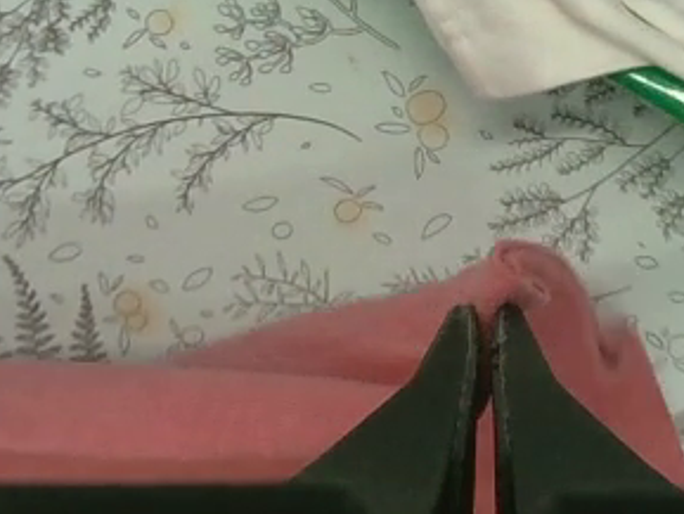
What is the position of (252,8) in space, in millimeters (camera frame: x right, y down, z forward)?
(-29, -83, 313)

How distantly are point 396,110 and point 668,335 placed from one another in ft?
0.375

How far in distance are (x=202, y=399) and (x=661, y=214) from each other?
15.4 centimetres

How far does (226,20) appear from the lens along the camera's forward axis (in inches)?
12.40

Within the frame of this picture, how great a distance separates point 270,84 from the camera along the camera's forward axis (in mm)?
312

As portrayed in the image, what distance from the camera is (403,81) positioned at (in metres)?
0.304

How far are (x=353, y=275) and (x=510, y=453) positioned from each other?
0.716 feet

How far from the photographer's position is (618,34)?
219 mm

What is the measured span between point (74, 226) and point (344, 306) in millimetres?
95

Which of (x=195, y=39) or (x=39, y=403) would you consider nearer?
(x=39, y=403)

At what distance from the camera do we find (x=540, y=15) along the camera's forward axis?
0.747ft

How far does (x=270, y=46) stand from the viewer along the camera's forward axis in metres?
0.312

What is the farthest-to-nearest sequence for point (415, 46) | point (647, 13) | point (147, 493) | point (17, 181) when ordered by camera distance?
point (17, 181), point (415, 46), point (647, 13), point (147, 493)

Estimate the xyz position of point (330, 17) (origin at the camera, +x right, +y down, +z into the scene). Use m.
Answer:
(-0.004, -0.079, 0.309)

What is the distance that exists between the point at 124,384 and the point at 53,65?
0.448ft

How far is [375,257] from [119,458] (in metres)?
0.106

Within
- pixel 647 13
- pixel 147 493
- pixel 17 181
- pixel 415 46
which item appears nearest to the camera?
pixel 147 493

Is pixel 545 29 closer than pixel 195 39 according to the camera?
Yes

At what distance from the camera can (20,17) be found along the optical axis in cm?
32.7

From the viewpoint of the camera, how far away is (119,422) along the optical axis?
0.235 metres

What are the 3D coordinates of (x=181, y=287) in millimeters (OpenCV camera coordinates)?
(-51, 10, 316)

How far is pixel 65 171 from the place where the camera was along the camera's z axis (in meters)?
0.324

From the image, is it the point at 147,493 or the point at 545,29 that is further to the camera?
the point at 545,29
